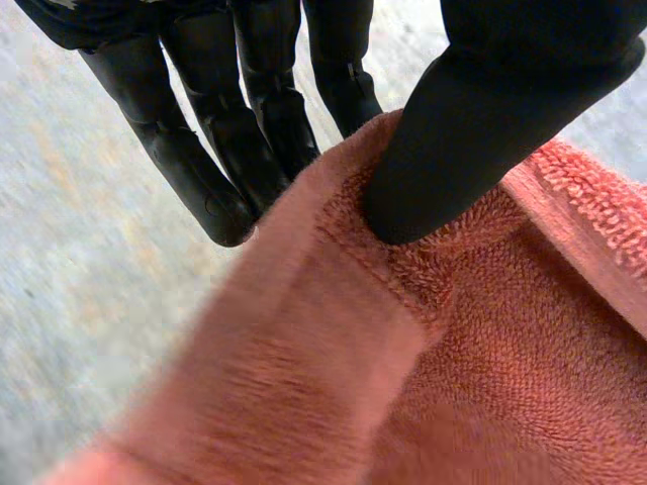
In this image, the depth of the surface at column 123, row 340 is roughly 0.490 m.
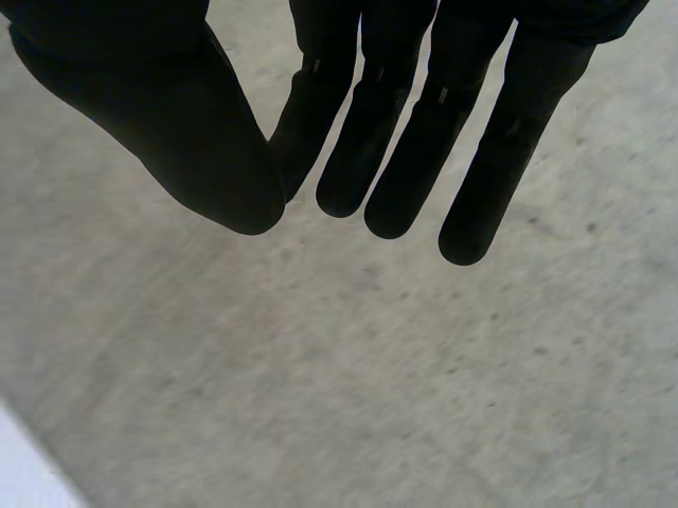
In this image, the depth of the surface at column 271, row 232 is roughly 0.512 m.
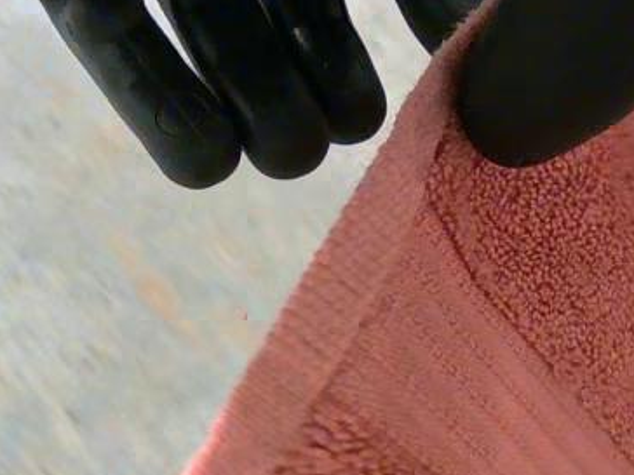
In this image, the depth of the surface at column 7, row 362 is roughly 0.559 m.
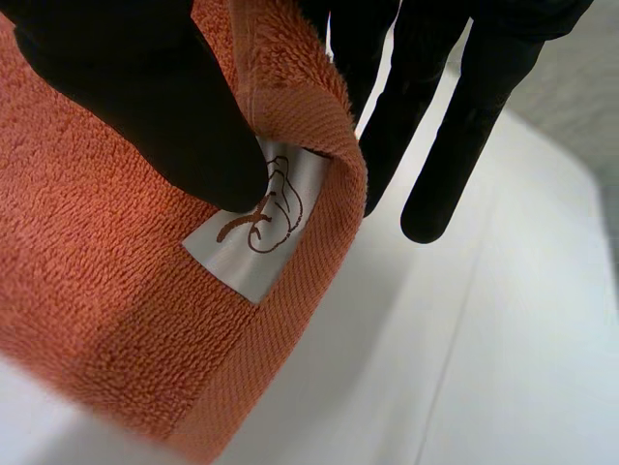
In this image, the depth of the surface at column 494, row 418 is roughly 0.201 m.
